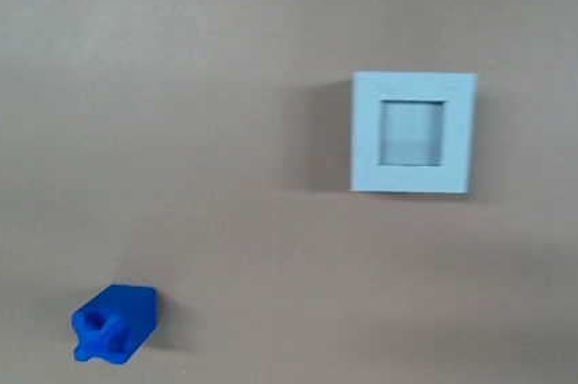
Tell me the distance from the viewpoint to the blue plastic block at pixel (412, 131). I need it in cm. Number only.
41.1
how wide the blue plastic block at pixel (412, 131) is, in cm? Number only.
9.3
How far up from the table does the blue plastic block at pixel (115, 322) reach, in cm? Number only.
8.9
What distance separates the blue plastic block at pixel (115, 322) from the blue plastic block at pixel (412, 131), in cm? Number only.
29.2
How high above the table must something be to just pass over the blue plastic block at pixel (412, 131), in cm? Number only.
7.9
